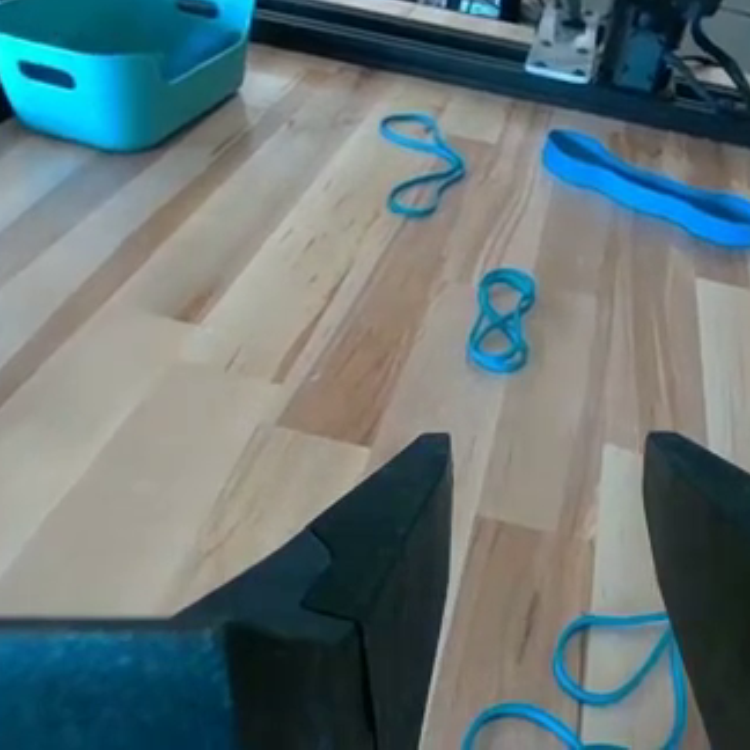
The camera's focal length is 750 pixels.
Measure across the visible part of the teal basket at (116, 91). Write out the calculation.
Real size: about 15.8 cm
Edge pixels: (8, 97), (251, 15)
Apparent size = sqrt((251 - 8)^2 + (97 - 15)^2) = 256 px
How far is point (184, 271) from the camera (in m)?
0.35
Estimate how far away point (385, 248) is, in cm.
38.8
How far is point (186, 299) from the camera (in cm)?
33.4
